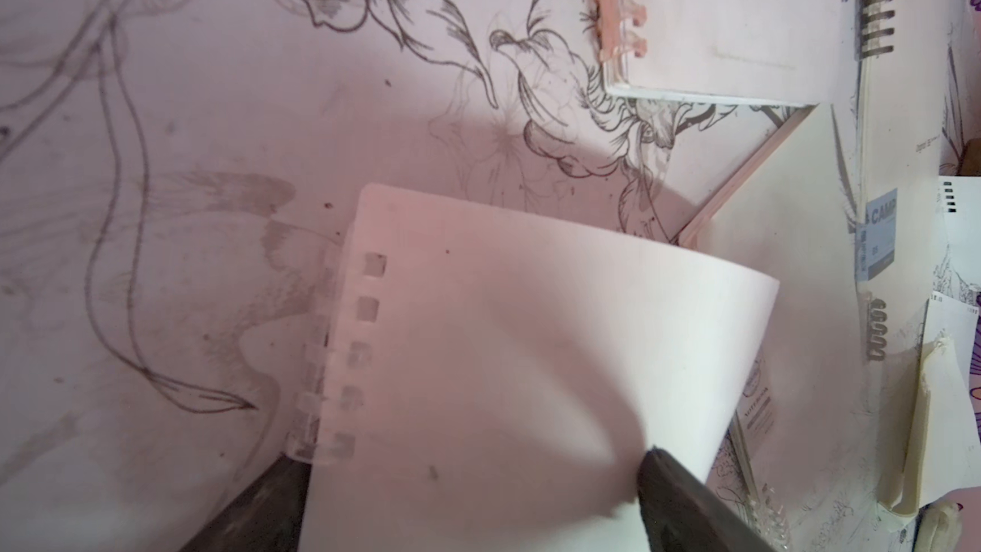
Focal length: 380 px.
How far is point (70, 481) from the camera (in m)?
0.074
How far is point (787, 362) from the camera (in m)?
0.221
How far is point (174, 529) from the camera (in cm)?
8.3
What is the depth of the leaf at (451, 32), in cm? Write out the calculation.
Physical span ≈ 1.6 cm
Edge pixels: (431, 62), (462, 16)
Span in pixels = sqrt((462 - 431)^2 + (62 - 16)^2) = 55 px
Depth = focal length * physical span / span in pixels = 380 * 1.6 / 55 = 11.1 cm
